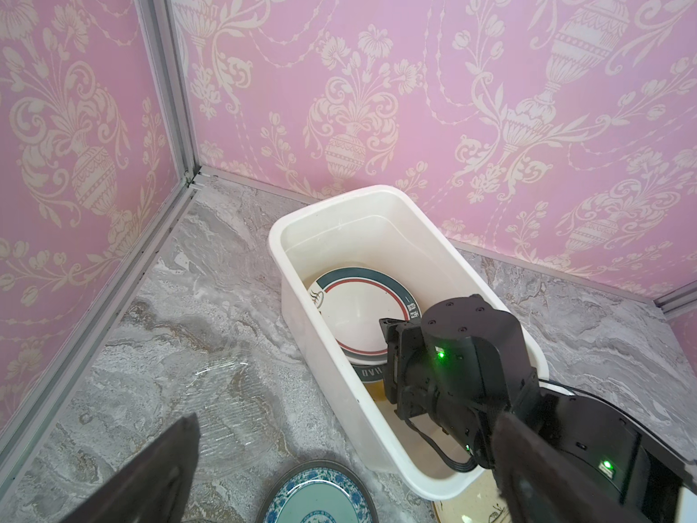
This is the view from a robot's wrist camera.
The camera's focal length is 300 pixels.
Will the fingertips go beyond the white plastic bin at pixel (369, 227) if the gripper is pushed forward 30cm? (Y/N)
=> N
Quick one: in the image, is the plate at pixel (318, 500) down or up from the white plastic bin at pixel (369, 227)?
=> down
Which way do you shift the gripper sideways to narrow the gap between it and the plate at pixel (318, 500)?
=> left
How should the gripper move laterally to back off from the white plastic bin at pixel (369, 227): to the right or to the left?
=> left
